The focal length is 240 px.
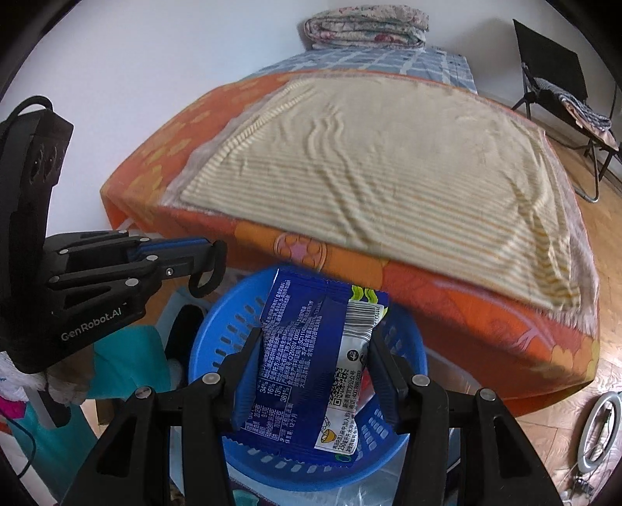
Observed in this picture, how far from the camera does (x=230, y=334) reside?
293mm

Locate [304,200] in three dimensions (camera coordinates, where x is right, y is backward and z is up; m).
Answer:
(-0.008, -0.246, 0.074)

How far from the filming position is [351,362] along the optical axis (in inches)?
3.89

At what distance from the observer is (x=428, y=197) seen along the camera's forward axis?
21.9cm

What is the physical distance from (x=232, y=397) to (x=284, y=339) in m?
0.04

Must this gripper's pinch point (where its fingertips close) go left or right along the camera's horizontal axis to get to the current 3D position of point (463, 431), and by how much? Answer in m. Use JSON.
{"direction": "right", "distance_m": 0.052}

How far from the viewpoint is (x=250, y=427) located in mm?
90

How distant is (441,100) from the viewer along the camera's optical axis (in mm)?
333

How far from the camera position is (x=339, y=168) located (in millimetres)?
256

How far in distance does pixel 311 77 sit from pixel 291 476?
74.9 cm

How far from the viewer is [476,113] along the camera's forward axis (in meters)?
0.30

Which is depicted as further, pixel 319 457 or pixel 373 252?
pixel 373 252

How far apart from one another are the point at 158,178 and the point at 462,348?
0.56m

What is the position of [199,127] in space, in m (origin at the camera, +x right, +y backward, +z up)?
(-0.282, -0.468, 0.353)

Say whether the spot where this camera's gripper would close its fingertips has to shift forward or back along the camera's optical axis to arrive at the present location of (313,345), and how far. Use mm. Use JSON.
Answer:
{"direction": "back", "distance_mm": 25}

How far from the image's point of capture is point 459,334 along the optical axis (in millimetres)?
183

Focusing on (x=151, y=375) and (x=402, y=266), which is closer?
(x=402, y=266)

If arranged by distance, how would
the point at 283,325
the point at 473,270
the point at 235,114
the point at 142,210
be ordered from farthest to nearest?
the point at 235,114 > the point at 142,210 > the point at 473,270 > the point at 283,325

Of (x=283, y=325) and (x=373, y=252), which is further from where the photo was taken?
(x=373, y=252)

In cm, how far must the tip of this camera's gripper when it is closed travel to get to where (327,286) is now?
2.9

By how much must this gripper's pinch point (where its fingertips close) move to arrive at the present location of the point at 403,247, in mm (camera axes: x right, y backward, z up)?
(79, -71, 57)

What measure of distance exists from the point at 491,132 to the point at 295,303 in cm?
42.1

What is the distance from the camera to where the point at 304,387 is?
0.310 ft

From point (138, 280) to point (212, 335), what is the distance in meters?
0.19

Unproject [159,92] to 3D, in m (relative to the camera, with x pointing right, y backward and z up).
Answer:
(-0.568, -0.562, 0.660)

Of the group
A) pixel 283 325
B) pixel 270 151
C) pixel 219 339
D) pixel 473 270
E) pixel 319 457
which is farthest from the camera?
pixel 270 151

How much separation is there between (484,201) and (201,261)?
0.28 metres
